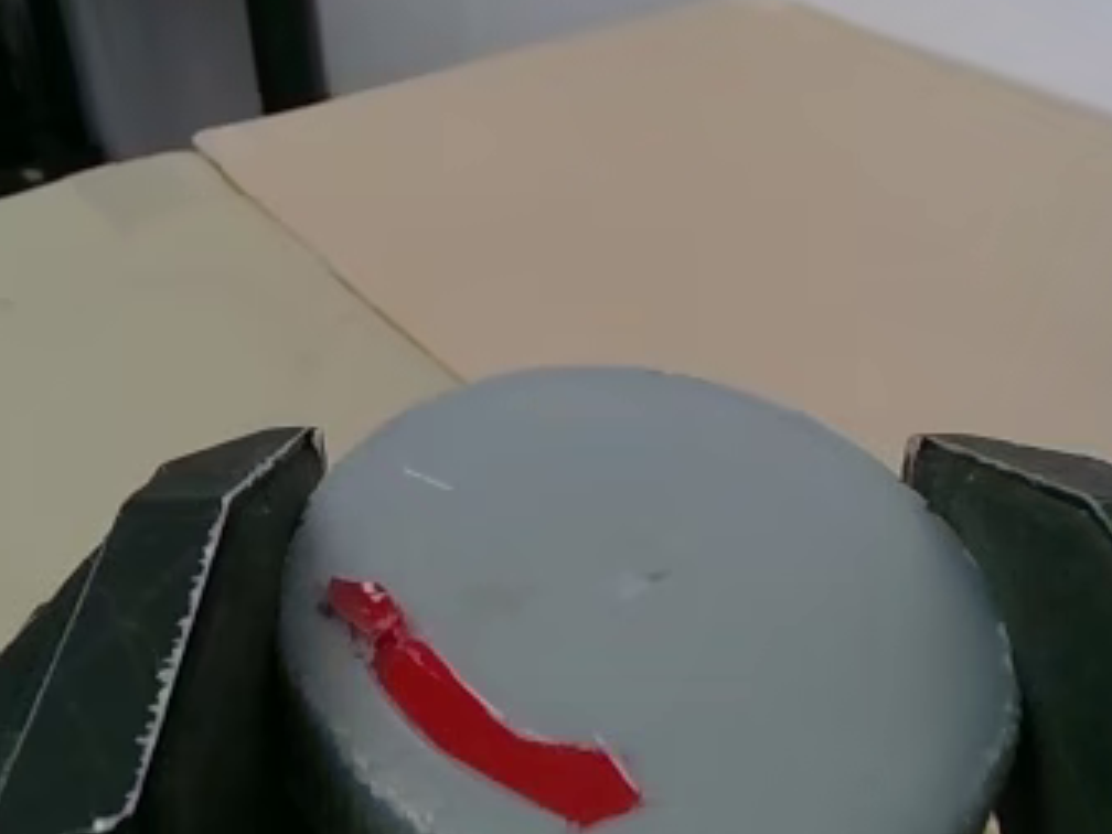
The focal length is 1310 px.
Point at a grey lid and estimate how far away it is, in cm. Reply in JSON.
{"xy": [683, 580], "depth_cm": 8.2}
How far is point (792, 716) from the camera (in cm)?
7.4
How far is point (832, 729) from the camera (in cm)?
7.3
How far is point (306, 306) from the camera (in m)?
0.515
